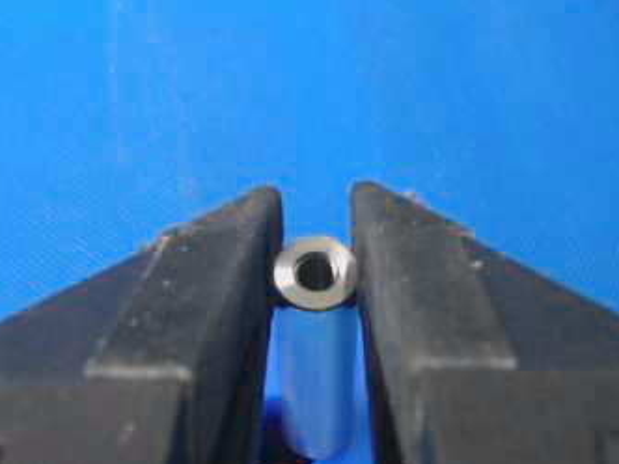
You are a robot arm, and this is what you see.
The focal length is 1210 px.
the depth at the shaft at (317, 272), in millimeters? It's about 153 millimeters away.
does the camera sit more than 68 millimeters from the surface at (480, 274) yep
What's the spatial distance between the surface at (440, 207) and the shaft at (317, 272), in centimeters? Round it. Somewhere around 12 centimeters.
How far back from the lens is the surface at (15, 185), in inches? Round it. Depth: 11 inches.
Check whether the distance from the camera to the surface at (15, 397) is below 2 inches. nope
